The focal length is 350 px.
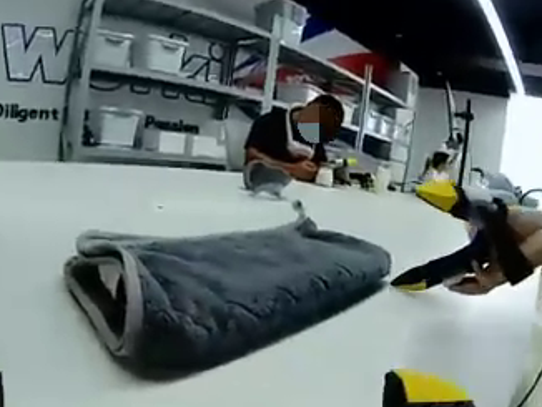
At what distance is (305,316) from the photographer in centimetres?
29.5

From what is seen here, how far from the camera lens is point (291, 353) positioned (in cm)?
25.1

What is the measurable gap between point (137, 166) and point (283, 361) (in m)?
1.009

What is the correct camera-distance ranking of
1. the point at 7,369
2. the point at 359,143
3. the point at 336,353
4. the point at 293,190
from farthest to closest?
the point at 359,143, the point at 293,190, the point at 336,353, the point at 7,369

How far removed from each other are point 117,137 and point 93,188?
5.732ft

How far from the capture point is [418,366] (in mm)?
254

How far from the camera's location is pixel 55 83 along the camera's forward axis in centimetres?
216.2

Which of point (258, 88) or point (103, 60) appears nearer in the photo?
point (103, 60)

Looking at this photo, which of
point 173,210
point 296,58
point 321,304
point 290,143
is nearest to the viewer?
point 321,304

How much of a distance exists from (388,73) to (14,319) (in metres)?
5.726

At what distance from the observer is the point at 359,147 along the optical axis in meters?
3.889

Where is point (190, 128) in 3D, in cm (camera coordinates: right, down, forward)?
(-71.9, -68.5, 308.4)

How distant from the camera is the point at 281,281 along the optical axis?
295 mm

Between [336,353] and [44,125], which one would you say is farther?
[44,125]

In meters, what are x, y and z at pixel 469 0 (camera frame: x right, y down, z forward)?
(2.267, -2.155, 2.881)

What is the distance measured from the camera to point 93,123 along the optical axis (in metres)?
2.177

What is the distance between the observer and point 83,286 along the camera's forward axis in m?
0.242

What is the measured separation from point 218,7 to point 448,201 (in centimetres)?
328.9

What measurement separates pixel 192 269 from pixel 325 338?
127 mm

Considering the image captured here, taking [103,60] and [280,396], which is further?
[103,60]

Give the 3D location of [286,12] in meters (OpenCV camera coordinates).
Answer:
(0.204, -1.698, 2.812)

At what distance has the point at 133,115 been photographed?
2.255 m

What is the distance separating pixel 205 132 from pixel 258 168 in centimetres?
193.0
